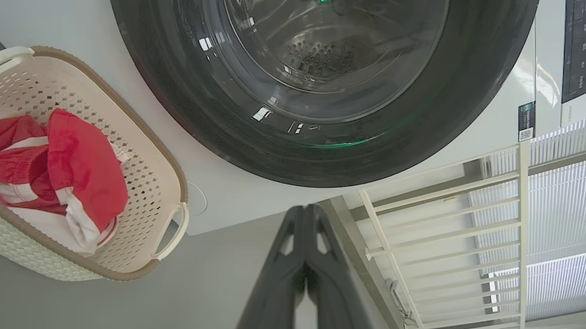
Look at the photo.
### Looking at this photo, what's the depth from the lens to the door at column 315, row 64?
441 millimeters

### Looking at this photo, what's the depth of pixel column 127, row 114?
469 millimeters

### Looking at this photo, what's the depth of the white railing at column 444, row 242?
1763 millimeters

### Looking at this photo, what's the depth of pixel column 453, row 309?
2174 millimeters

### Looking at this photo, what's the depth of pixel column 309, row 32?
422 millimeters

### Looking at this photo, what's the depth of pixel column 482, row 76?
346 millimeters

